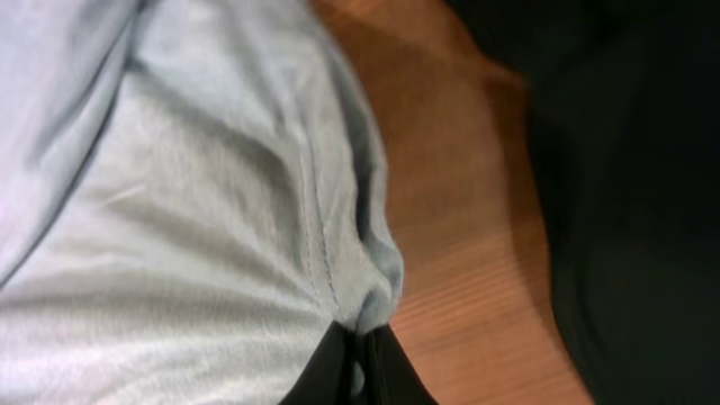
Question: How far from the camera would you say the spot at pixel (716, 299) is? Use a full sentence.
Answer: The range from the camera to the spot at pixel (716, 299) is 16.6 centimetres.

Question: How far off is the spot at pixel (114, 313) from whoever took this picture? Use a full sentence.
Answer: The spot at pixel (114, 313) appears at a camera distance of 21.5 centimetres.

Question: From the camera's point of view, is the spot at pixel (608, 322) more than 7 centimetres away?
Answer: Yes.

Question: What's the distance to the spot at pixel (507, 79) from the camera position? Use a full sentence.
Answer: From the viewpoint of this photo, the spot at pixel (507, 79) is 15.6 centimetres away.

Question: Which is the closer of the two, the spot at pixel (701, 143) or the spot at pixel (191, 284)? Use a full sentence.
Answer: Looking at the spot at pixel (701, 143) and the spot at pixel (191, 284), what sits nearer the lens is the spot at pixel (701, 143).

